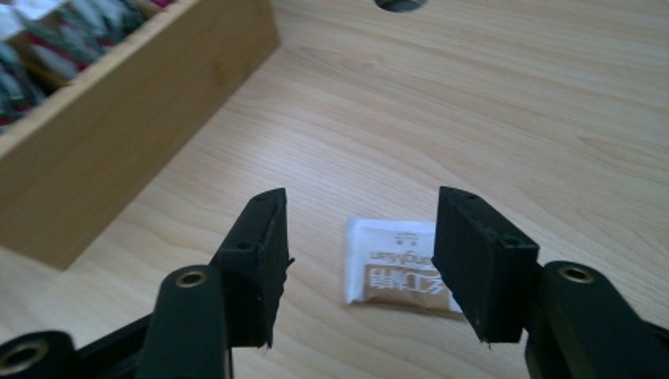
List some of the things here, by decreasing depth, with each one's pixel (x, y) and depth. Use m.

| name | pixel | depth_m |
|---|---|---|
| white and brown packet | [388, 261] | 0.187 |
| wooden box | [68, 168] | 0.181 |

